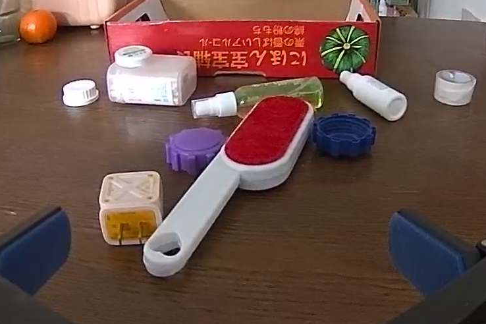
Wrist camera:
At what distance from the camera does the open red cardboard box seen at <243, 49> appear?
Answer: 22.5 inches
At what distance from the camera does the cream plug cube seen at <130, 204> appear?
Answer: 11.8 inches
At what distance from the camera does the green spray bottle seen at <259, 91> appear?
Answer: 18.6 inches
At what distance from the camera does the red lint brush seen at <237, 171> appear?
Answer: 13.9 inches
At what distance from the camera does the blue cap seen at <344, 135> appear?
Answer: 16.3 inches
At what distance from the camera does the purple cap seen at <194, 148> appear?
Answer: 15.5 inches
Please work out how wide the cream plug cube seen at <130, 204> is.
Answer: 1.6 inches
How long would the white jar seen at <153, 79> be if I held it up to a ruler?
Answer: 3.8 inches
